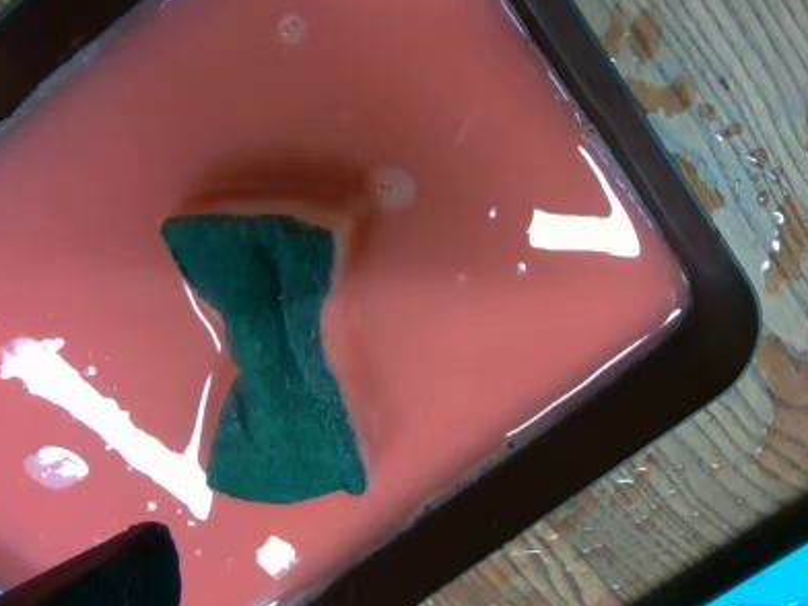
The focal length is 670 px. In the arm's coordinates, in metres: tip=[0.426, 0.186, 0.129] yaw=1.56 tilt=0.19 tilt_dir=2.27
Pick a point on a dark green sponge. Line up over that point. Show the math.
Dark green sponge: at (271, 353)
Going straight down, the gripper lands at: (444, 299)
Gap right in the picture ≈ -0.051 m
Gap up in the picture ≈ -0.008 m
Picture right, in the arm's axes = (cos(yaw), sin(yaw)) = (cos(1.56), sin(1.56)) = (0.011, 1.000)
Picture up, in the arm's axes = (-sin(yaw), cos(yaw)) = (-1.000, 0.011)
Move = gap right * picture right + gap up * picture up = -0.051 * (0.011, 1.000) + (-0.008) * (-1.000, 0.011) = (0.007, -0.051) m
Goal = tip + move = (0.426, 0.186) + (0.007, -0.051) = (0.433, 0.135) m
Distance to move = sqrt(0.007^2 + (-0.051)^2) = 0.051 m
Lined up to begin with (within 0.02 m)? 0.051 >= 0.02, so no
